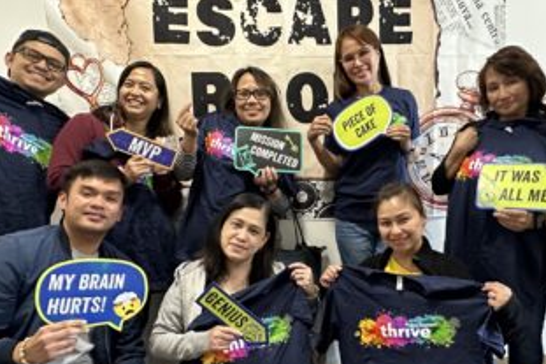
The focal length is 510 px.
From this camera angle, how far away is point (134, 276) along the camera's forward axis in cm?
155

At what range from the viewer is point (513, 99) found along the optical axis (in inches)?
69.1

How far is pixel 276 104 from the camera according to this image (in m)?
2.12

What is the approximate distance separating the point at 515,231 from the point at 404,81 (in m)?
1.01

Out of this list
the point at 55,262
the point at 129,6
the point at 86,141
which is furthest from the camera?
the point at 129,6

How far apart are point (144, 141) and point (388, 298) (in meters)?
1.01

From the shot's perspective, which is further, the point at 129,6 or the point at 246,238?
the point at 129,6

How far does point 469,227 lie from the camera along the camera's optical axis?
5.86ft

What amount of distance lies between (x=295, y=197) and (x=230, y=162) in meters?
0.52

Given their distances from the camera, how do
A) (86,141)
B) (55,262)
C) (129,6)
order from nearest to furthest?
(55,262)
(86,141)
(129,6)

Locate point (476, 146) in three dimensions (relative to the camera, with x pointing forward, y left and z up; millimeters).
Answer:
(1794, -751, 129)

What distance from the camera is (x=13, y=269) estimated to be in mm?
1545

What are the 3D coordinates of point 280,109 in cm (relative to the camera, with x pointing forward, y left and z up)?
(216, -4, 31)

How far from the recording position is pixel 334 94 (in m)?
2.31

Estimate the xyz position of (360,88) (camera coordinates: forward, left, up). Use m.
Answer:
(2.08, -0.37, 0.39)

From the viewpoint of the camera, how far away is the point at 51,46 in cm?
190

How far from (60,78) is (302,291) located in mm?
1190

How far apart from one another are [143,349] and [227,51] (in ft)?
4.52

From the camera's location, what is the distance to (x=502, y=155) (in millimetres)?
1715

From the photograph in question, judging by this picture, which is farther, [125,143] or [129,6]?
[129,6]

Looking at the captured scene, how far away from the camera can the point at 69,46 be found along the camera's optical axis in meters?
2.42

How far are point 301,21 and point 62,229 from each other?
143 cm

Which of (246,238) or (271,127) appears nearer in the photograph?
(246,238)
